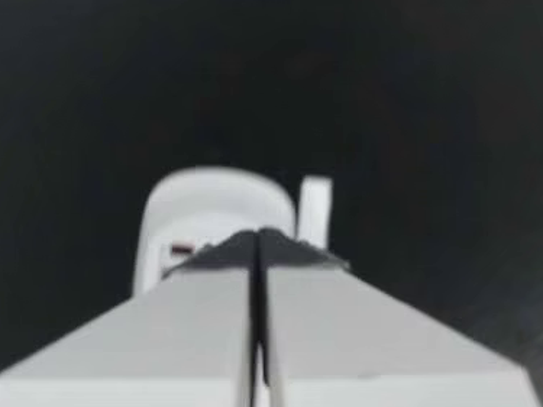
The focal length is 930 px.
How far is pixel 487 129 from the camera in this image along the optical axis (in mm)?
314

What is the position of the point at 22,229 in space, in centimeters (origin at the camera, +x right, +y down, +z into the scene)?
(-8.0, 0.8, 29.6)

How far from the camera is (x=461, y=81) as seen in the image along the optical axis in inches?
12.51

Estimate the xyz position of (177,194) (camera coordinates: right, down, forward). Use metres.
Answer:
(-0.029, -0.003, 0.286)

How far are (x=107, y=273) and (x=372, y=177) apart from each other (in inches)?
3.62

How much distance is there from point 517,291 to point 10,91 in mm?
179

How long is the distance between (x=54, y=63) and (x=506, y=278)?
16.6cm

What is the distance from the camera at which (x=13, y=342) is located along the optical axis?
286mm

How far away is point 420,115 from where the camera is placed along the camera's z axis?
314 mm

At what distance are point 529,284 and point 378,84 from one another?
3.28 inches

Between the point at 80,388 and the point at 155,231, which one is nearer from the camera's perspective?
the point at 80,388

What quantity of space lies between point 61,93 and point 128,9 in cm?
3.8

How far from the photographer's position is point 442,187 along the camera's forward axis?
0.31 m

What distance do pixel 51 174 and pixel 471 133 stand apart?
14.0 cm

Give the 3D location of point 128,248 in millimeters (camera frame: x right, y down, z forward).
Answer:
(-46, 14, 296)

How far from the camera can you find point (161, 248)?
0.909 ft

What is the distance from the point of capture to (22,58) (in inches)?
12.26

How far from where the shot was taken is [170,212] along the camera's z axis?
28.3 cm

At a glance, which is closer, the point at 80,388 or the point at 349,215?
the point at 80,388

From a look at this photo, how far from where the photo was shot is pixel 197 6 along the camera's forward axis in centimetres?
31.9

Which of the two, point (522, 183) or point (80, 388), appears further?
point (522, 183)
